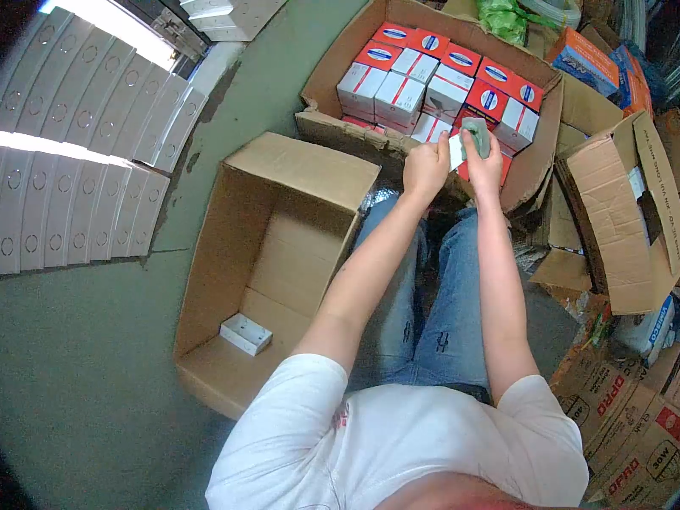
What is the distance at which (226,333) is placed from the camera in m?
0.69

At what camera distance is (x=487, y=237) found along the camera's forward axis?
13.64 inches

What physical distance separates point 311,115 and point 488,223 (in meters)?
0.45

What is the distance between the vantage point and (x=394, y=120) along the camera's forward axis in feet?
2.41

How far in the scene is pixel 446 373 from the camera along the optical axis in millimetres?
409

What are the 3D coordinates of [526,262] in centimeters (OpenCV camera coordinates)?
(78.0, 2.8, 89.7)

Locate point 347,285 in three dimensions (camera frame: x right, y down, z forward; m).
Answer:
(0.009, 0.038, 0.327)

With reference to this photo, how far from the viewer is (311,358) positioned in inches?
10.09

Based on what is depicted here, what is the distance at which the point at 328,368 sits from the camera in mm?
253

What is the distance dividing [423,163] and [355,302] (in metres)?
0.24

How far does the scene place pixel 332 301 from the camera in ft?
1.06

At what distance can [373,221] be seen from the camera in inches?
17.20

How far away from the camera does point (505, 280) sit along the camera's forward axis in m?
0.32

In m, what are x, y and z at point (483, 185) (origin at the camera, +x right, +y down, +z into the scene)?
(0.222, -0.112, 0.355)
